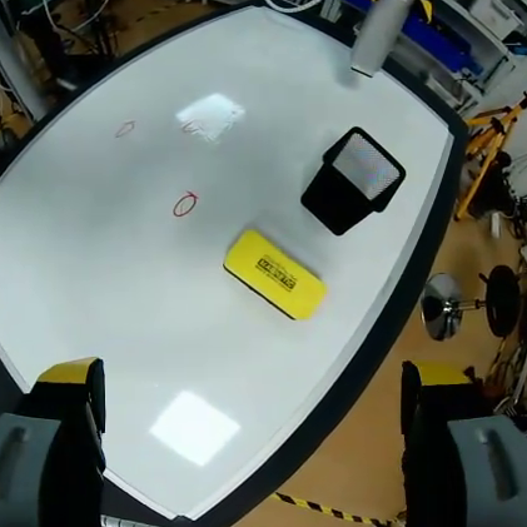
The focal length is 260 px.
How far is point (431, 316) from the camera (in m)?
1.160
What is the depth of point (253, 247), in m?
0.282
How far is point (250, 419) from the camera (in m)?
0.259
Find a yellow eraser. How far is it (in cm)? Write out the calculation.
Pixel: (255, 262)
Edge pixels: (234, 245), (316, 307)
Size in pixels = √((316 − 234)² + (307 − 245)²) = 103 px
True size ≈ 11.0 cm
Depth = focal length × true size ÷ size in pixels = 260 × 11.0 ÷ 103 = 27.8 cm
